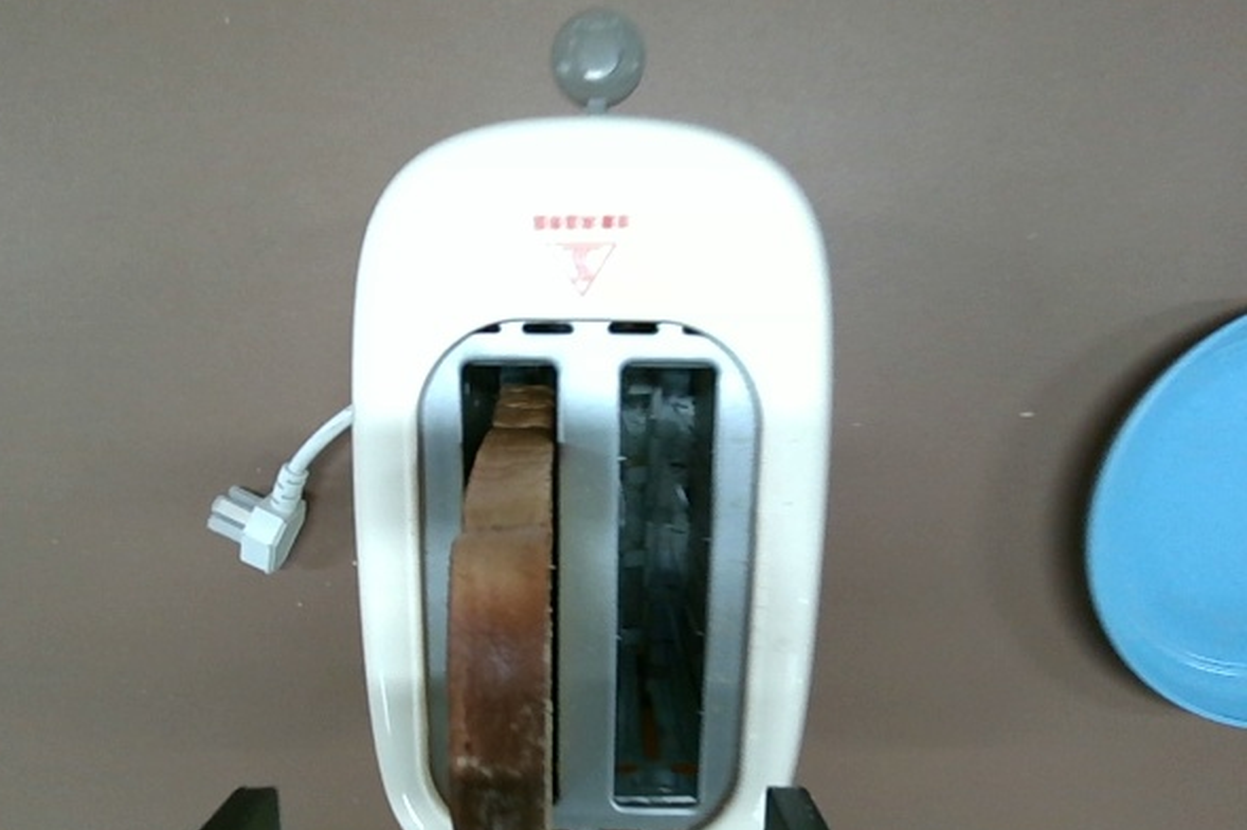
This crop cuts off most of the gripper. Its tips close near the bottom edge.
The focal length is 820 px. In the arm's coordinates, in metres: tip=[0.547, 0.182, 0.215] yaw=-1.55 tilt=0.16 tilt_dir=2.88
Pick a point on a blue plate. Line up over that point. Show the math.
Blue plate: pixel (1182, 528)
Going straight down, the gripper lands at: (525, 804)
Error right in the picture ≈ 0.278 m
Error up in the picture ≈ -0.011 m (measured in the arm's xy plane; from this camera angle, the point appears above the landing spot)
Picture right, in the arm's axes = (cos(yaw), sin(yaw)) = (cos(-1.55), sin(-1.55)) = (0.021, -1.000)
Picture up, in the arm's axes = (-sin(yaw), cos(yaw)) = (1.000, 0.021)
Move = error right * picture right + error up * picture up = 0.278 * (0.021, -1.000) + (-0.011) * (1.000, 0.021) = (-0.005, -0.278) m
New position = tip + move = (0.547, 0.182) + (-0.005, -0.278) = (0.542, -0.096) m
Length of the move = sqrt((-0.005)^2 + (-0.278)^2) = 0.278 m
Lined up before moving (within 0.02 m)? 0.278 >= 0.02, so no
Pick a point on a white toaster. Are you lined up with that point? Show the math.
White toaster: pixel (591, 210)
Going straight down, the gripper lands at: (525, 804)
Error right in the picture ≈ 0.013 m
Error up in the picture ≈ 0.119 m
Picture right, in the arm's axes = (cos(yaw), sin(yaw)) = (cos(-1.55), sin(-1.55)) = (0.021, -1.000)
Picture up, in the arm's axes = (-sin(yaw), cos(yaw)) = (1.000, 0.021)
Move = error right * picture right + error up * picture up = 0.013 * (0.021, -1.000) + 0.119 * (1.000, 0.021) = (0.119, -0.011) m
New position = tip + move = (0.547, 0.182) + (0.119, -0.011) = (0.666, 0.171) m
Length of the move = sqrt(0.119^2 + (-0.011)^2) = 0.120 m
Lined up (within 0.02 m)? 0.120 >= 0.02, so no
